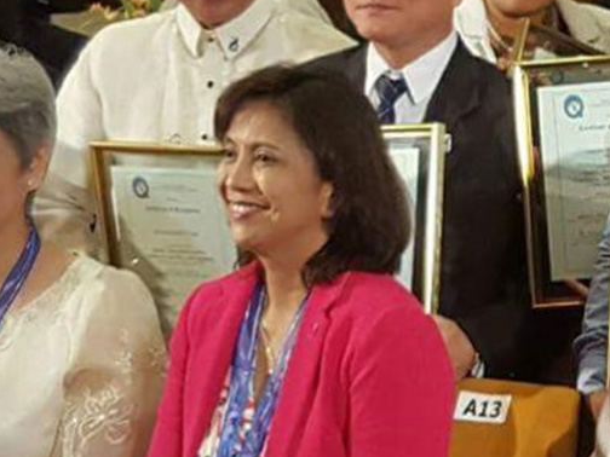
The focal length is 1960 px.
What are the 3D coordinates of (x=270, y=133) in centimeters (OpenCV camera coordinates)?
(-5, -13, 278)

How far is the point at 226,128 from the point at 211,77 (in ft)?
2.24

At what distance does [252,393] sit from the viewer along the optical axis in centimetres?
276

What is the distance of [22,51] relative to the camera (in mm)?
3253

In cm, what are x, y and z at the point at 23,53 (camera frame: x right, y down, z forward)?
(-46, -29, 322)

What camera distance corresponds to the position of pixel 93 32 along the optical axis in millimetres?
4499

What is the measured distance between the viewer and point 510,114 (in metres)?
3.19

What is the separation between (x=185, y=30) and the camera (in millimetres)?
3535

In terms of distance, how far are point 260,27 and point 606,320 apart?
0.91m

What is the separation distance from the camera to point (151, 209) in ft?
10.9

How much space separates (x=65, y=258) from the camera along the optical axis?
316 centimetres

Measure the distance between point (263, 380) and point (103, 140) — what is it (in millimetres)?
851

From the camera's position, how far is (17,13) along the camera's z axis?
3.96 meters

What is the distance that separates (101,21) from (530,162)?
1.62m

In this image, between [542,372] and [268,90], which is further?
[542,372]

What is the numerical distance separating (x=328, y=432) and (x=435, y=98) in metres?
0.77

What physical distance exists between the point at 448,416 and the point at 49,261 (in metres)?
0.81

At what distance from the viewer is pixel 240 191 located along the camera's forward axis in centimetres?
279

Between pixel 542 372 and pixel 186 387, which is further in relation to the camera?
pixel 542 372

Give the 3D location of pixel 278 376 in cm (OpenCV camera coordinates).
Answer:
(-4, 20, 272)
